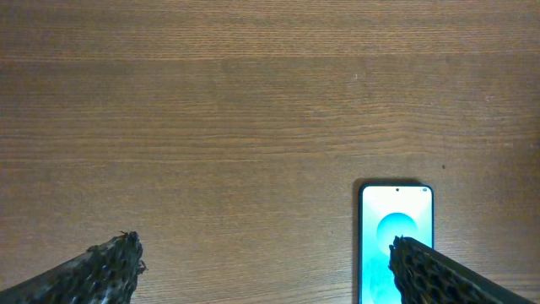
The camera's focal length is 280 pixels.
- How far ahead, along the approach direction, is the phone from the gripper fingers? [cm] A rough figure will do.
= 15
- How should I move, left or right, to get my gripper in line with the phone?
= right
